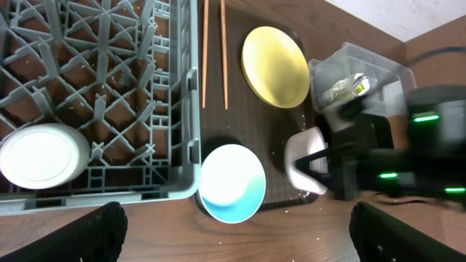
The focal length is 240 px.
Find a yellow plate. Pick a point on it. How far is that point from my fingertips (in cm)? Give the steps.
Where the fingertips would meet: pixel (232, 215), depth ≈ 9.5 cm
Yellow plate: pixel (275, 70), depth ≈ 52.0 cm
Ahead = object depth − fingertip depth = 52.0 − 9.5 = 42.5 cm
Right of the fingertips ≈ 9.0 cm
Down from the fingertips ≈ -16.9 cm
Total distance = √(ahead² + right² + down²) = √(42.5² + 9.0² + (-16.9)²) = 46.6 cm
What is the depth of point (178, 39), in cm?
36.0
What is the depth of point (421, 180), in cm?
26.3
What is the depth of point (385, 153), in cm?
29.5
